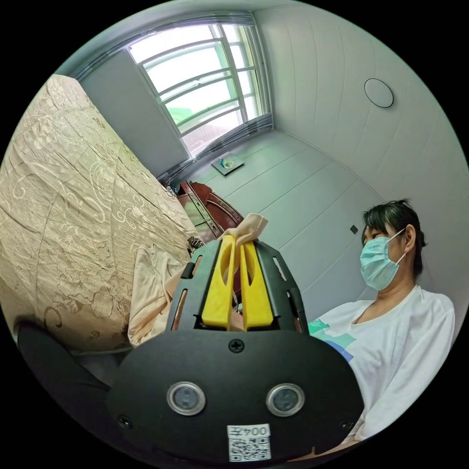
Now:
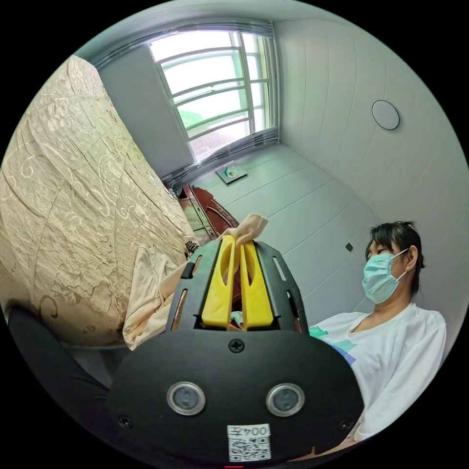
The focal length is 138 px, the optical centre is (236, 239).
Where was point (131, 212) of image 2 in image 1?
[128, 215]
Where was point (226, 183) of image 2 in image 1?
[224, 174]
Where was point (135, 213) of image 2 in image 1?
[132, 215]
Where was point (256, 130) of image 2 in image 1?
[249, 118]
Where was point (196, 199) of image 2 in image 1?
[194, 194]
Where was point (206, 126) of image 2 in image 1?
[197, 119]
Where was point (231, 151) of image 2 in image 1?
[225, 142]
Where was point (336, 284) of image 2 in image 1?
[343, 268]
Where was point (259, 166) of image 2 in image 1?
[256, 154]
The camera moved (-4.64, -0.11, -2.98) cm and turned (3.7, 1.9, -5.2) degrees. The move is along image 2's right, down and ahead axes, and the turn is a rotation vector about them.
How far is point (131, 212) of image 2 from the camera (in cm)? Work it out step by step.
Match in image 1: (128, 215)
Lens distortion: too large to triangulate
Depth ≈ 106.9 cm
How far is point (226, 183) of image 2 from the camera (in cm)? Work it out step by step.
Match in image 1: (224, 174)
Lens distortion: small
Corrected for the turn = (224, 174) rotated by (-3.7, -1.9, 5.2) degrees = (225, 183)
Shift in x = 225 − 226 = -1 px, too small to triangulate
Depth ≈ 466.4 cm
